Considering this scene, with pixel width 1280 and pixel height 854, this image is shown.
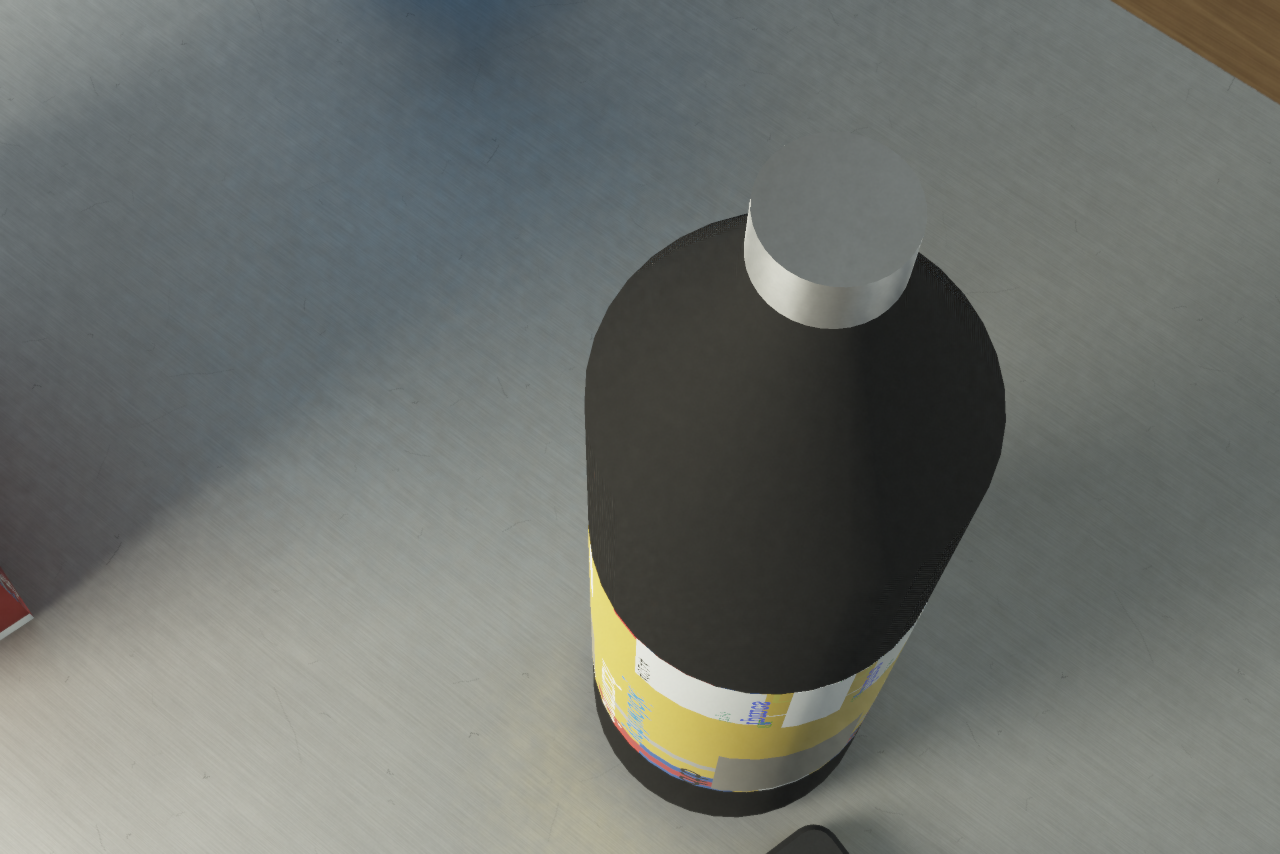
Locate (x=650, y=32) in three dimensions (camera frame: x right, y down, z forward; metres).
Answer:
(0.004, -0.150, 0.692)

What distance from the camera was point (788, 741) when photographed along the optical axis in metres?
0.484

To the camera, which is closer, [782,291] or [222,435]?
[782,291]

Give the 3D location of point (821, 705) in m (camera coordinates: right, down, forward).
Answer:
(0.045, 0.069, 0.455)

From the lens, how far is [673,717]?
1.576ft

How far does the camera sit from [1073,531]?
61.7cm

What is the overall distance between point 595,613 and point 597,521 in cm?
8.1

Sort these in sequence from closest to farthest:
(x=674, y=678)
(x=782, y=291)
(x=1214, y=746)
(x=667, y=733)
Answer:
(x=782, y=291) → (x=674, y=678) → (x=667, y=733) → (x=1214, y=746)

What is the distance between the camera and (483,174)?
66.7 cm

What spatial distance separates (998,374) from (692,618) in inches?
3.29

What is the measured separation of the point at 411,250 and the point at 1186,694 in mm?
306

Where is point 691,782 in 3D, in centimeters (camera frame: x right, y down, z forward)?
(1.5, 10.5, 54.0)

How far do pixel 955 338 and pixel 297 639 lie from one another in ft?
1.024

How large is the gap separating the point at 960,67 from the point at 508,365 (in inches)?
8.20

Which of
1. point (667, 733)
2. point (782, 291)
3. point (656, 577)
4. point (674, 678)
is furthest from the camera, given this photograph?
point (667, 733)

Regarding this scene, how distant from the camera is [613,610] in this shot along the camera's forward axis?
445 mm

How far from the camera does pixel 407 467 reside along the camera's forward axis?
0.623m

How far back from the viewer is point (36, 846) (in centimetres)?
57.2

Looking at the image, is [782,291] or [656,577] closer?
[782,291]

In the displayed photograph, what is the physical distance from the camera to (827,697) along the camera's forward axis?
0.448 meters

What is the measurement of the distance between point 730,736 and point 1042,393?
8.58 inches

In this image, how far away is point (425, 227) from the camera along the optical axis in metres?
0.659
